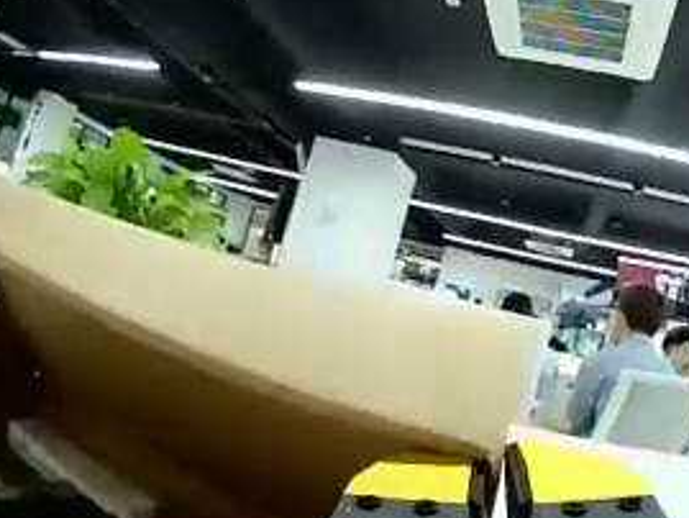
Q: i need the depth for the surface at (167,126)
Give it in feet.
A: approx. 18.5 ft
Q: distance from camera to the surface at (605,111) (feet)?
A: approx. 11.2 ft
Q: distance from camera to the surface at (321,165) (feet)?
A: approx. 17.3 ft
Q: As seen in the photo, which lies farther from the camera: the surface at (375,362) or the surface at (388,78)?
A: the surface at (388,78)
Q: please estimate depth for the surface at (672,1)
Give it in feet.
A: approx. 6.1 ft
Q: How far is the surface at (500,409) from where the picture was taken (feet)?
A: approx. 0.3 ft
